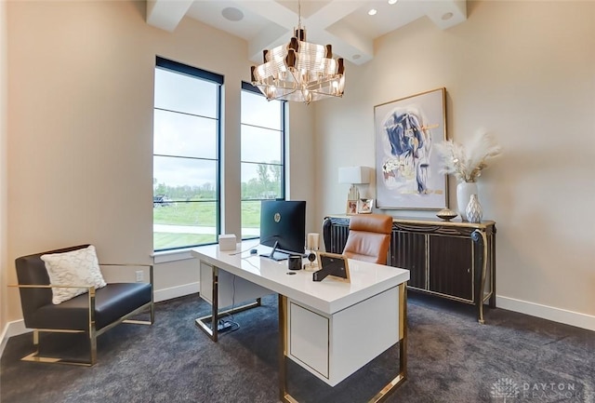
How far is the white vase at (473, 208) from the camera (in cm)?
299.4
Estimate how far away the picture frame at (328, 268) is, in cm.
172.8
